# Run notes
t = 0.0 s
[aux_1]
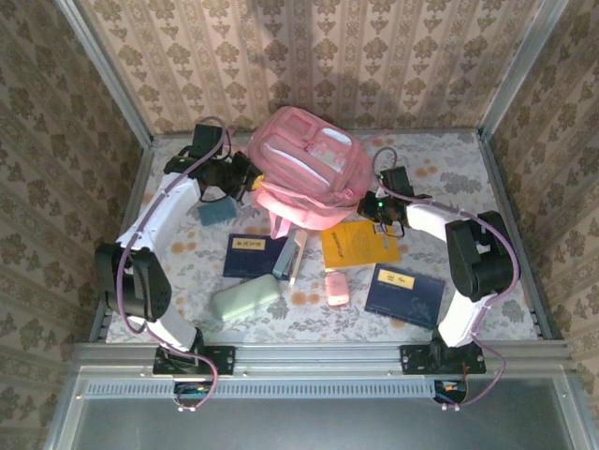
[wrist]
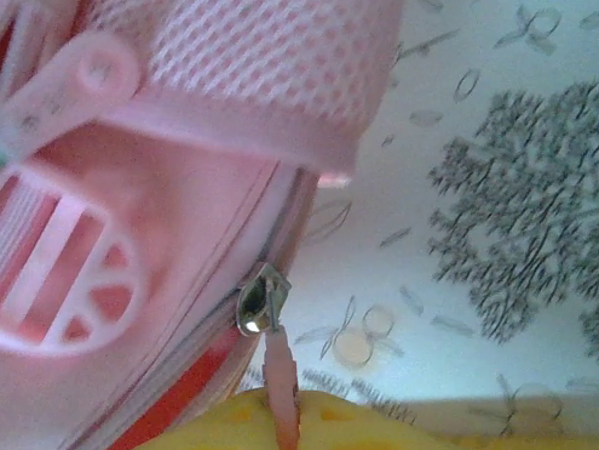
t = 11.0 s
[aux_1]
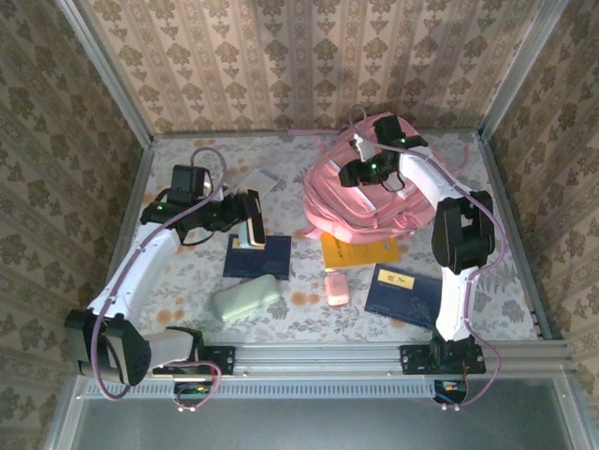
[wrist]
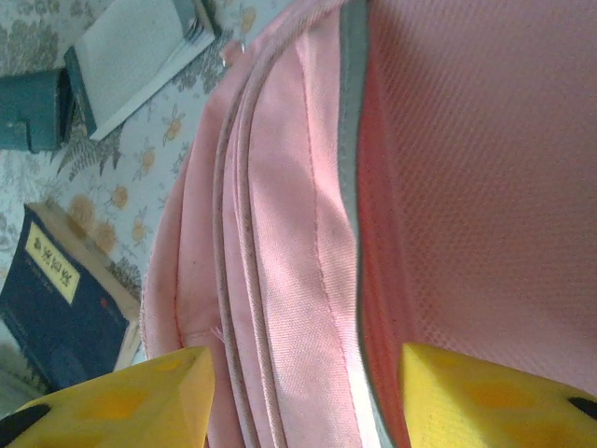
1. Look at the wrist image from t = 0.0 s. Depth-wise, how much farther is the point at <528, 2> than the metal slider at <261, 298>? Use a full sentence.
The depth of the point at <528, 2> exceeds that of the metal slider at <261, 298> by 20 millimetres.
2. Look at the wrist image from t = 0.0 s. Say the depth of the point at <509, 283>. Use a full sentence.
From the lens, the point at <509, 283> is about 113 millimetres away.
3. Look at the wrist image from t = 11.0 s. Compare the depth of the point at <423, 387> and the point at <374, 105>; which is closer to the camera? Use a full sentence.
Between the point at <423, 387> and the point at <374, 105>, the one more in the foreground is the point at <423, 387>.
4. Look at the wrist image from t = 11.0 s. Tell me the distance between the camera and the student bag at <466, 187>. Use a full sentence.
The camera's distance to the student bag at <466, 187> comes out to 111 millimetres.
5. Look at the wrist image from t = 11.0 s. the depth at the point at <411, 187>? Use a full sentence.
The depth at the point at <411, 187> is 115 millimetres.
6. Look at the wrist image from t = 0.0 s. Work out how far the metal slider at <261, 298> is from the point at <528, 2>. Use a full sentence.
As the crow flies, the metal slider at <261, 298> to the point at <528, 2> is 92 millimetres.
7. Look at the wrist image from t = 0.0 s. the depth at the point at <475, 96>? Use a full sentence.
Relative to the camera, the point at <475, 96> sits at a depth of 117 millimetres.
